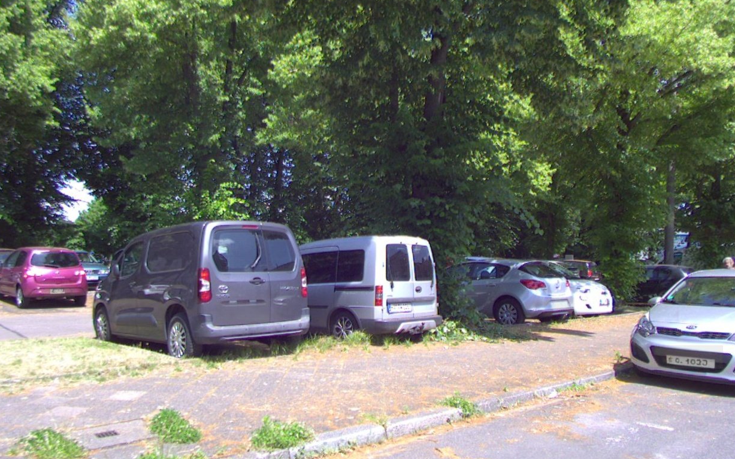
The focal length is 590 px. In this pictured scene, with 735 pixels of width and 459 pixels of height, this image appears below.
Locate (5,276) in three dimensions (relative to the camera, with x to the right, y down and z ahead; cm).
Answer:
(-940, 116, 1463)

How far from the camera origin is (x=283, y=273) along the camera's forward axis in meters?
7.82

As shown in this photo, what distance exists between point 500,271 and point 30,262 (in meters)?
11.2

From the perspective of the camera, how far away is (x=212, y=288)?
695 cm

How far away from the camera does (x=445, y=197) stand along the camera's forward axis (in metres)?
10.9

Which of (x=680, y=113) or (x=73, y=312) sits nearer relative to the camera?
(x=73, y=312)

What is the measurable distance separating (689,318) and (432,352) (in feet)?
10.4

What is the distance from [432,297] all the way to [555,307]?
13.0 ft

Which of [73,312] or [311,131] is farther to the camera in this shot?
[73,312]

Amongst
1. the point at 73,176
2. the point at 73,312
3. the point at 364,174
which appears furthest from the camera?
the point at 73,176

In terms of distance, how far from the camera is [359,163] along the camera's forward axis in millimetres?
12869

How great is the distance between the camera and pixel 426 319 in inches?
368

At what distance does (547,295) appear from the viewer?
12.5 metres

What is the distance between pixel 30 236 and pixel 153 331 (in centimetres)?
3207

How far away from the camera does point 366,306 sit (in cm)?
896

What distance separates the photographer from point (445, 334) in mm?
9895

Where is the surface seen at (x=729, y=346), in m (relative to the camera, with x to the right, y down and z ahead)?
(4.10, 1.30, 7.13)

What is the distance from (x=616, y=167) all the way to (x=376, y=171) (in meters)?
7.61

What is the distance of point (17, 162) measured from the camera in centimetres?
3581

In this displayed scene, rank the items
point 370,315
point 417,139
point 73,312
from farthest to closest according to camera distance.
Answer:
point 73,312
point 417,139
point 370,315

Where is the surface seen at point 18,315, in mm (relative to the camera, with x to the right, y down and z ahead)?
(-7601, 1803, 12272)

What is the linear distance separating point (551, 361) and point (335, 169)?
19.3ft

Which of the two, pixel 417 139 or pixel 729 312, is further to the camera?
pixel 417 139
